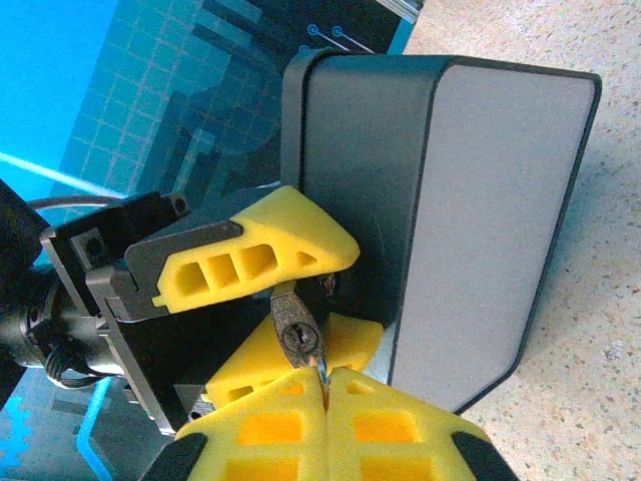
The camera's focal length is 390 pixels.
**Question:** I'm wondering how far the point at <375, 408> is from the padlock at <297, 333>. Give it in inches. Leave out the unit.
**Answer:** 2.0

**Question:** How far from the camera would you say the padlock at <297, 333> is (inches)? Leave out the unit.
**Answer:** 4.7

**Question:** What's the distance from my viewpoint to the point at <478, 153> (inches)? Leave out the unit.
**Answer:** 5.2

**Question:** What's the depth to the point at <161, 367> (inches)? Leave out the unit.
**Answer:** 5.6

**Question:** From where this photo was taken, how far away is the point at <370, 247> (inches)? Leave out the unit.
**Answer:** 5.4

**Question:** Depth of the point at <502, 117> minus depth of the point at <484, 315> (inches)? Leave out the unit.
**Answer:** -1.9

